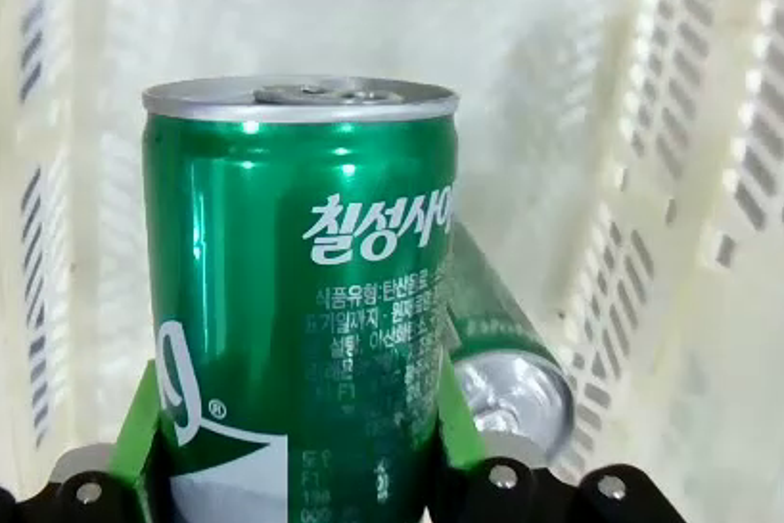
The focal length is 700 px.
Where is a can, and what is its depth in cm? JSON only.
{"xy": [298, 190], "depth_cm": 9.4}
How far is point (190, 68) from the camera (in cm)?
28.6
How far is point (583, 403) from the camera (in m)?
0.283
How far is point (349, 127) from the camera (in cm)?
9.2
